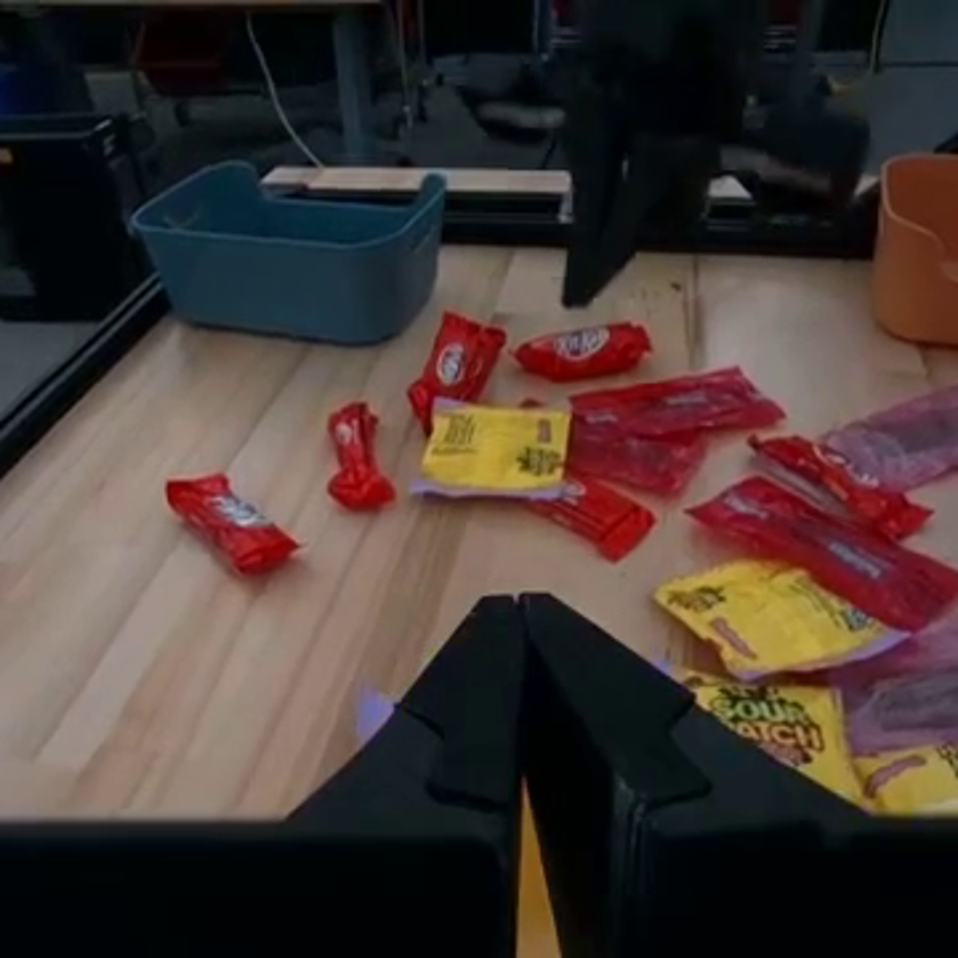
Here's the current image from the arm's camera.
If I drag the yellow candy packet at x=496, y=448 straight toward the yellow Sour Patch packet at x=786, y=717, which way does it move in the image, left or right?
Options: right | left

right

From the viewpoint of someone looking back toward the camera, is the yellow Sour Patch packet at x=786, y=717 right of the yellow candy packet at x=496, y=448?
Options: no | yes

no

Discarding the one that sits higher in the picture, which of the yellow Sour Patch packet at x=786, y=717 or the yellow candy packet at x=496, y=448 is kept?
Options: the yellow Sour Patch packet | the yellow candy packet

the yellow Sour Patch packet

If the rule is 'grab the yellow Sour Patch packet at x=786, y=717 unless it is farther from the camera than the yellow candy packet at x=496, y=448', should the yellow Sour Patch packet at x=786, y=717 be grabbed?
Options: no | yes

yes

